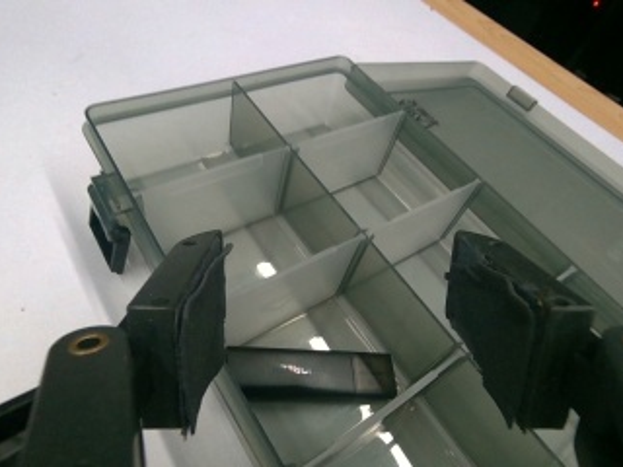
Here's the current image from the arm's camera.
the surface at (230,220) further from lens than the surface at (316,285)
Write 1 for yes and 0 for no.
1
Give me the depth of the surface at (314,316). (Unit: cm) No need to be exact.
17
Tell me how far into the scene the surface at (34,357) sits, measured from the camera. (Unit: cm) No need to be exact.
14
